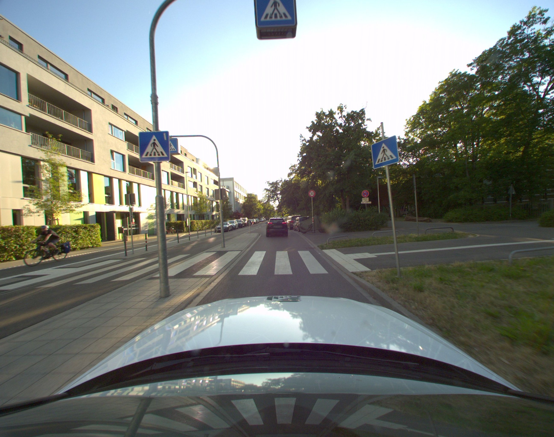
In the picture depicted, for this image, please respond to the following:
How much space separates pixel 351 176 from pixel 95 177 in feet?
79.5

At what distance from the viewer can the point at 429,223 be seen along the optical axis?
19.0m

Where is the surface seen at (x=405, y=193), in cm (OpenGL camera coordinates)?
(1741, 323, -2889)

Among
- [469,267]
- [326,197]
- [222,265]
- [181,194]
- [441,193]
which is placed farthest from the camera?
[181,194]

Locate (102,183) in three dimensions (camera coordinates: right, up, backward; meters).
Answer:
(-18.02, 3.35, -20.97)

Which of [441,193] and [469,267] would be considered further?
[441,193]

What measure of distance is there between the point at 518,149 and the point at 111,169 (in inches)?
1550

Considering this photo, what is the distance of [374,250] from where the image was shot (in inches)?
336

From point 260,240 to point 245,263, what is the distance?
7309mm

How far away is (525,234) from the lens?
30.7 feet

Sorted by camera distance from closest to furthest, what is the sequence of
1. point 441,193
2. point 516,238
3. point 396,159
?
point 396,159 → point 516,238 → point 441,193

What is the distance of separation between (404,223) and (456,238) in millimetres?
10451

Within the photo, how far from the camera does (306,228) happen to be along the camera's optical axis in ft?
61.0

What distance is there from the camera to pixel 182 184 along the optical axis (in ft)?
125

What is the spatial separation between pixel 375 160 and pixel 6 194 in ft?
72.1

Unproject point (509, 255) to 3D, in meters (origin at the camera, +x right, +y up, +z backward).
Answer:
(6.59, -1.10, -5.97)

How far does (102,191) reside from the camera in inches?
825

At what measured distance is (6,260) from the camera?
1055 centimetres

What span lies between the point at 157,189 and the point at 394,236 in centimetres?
3210

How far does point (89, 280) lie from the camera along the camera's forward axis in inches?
238

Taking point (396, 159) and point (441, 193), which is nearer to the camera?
point (396, 159)

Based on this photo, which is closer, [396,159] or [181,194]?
[396,159]

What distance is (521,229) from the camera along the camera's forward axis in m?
11.2
